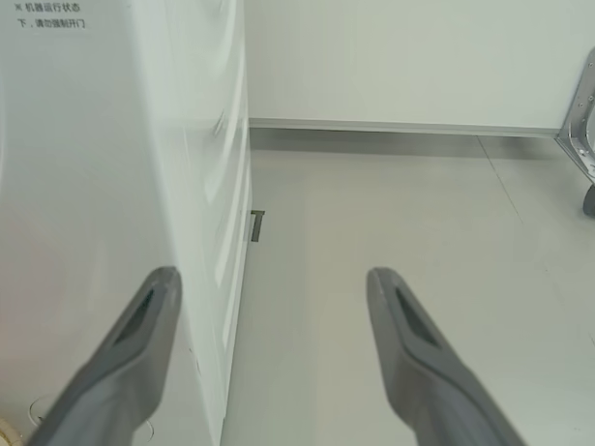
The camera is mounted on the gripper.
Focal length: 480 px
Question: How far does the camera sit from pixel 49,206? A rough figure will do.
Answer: 0.24 m.

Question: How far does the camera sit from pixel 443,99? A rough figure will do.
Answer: 0.84 m.

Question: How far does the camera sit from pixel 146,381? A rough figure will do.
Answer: 0.08 m.

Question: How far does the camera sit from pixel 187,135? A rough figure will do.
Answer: 0.28 m.

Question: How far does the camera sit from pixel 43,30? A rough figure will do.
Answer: 0.18 m.

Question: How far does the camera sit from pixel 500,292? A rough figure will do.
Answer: 0.64 m.

